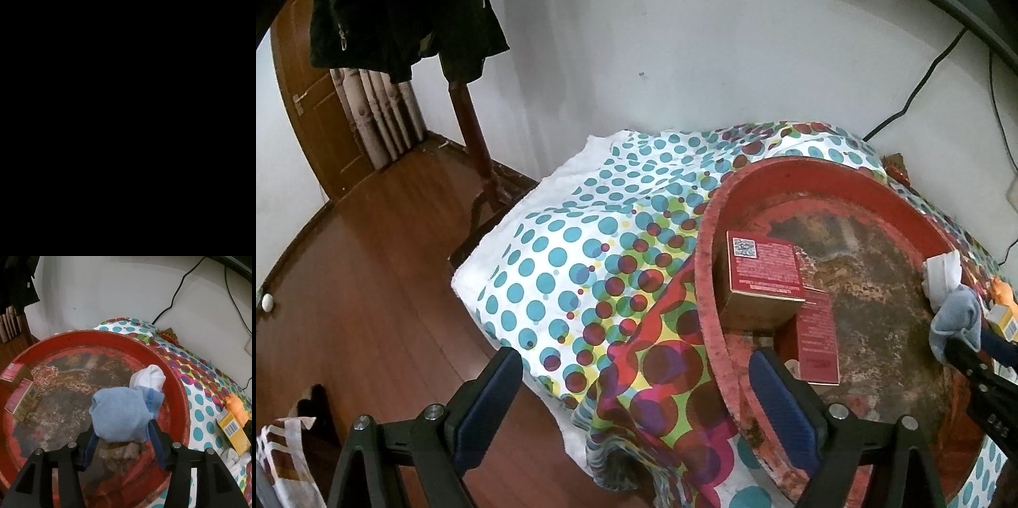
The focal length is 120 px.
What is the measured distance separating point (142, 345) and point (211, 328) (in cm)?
22.9

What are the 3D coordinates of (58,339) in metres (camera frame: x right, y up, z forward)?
(-0.151, 0.098, 0.226)

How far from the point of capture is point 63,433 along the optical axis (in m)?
0.13

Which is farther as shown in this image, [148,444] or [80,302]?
[80,302]

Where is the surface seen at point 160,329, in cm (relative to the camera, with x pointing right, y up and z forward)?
(11.4, 17.4, 35.5)

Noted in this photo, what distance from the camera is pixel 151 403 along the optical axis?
13.1cm

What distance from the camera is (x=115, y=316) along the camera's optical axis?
1.388 feet

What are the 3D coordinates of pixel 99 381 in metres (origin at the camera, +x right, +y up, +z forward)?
(-0.045, 0.000, 0.199)

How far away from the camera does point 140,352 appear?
23.5 centimetres

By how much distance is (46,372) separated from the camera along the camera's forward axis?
0.20m

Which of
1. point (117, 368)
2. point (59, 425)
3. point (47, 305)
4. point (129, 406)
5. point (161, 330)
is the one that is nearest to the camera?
point (129, 406)

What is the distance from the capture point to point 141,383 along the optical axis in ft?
0.49

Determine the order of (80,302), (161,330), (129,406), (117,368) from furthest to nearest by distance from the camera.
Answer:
(80,302), (161,330), (117,368), (129,406)

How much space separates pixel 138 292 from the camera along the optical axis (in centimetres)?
31.0

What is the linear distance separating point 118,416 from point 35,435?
0.434 feet

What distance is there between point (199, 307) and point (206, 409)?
0.891 ft

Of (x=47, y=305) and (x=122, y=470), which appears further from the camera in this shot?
(x=47, y=305)

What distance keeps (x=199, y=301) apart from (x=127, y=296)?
0.24 metres

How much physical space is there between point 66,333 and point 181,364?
0.917 ft

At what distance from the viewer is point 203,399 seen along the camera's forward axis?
206 millimetres

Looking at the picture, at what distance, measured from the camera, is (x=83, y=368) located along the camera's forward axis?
215mm

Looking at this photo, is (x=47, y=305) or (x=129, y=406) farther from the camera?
(x=47, y=305)

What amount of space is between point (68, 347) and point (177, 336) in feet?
1.04
